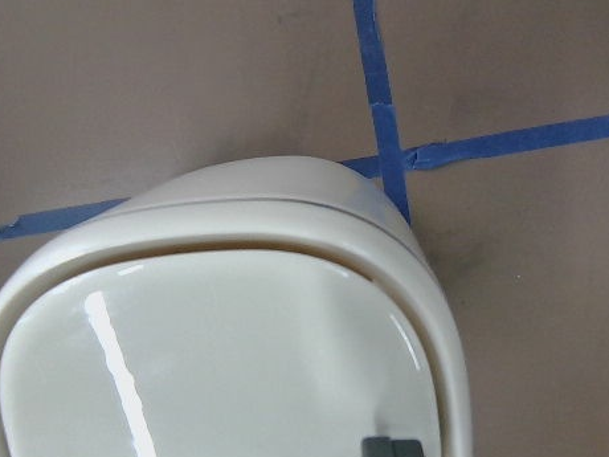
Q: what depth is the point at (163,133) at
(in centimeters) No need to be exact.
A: Somewhere near 28 centimeters.
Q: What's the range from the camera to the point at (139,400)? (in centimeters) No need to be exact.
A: 16 centimeters.
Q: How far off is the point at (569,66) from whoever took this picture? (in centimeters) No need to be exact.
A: Its depth is about 25 centimeters.
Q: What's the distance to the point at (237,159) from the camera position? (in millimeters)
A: 276 millimeters, roughly.
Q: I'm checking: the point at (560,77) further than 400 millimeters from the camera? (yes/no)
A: no
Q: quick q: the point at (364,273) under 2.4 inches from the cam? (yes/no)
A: no
